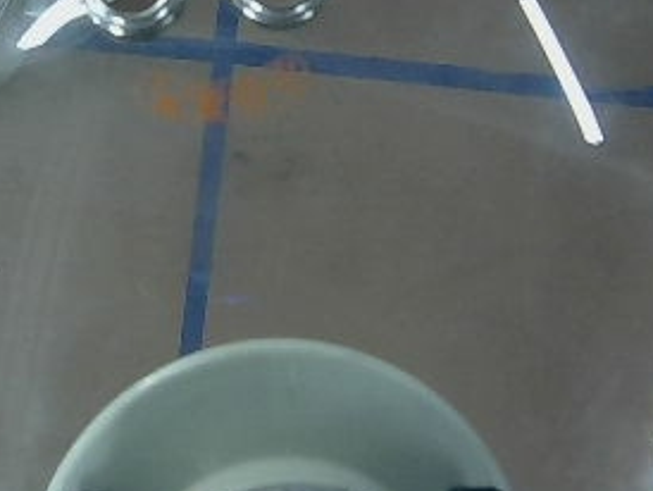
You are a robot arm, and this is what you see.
Weighing point (220, 425) against point (580, 294) for camera distance, the nearer is point (220, 425).
From the viewpoint of this photo, point (596, 322) is 0.461 metres away.
Checking point (396, 442) against point (601, 272), the one with less depth is point (396, 442).
Point (649, 380) sits deeper in the scene than point (117, 458), by 0.325 metres.
The vector from point (117, 458) to point (601, 272) has a length of 0.330 metres.
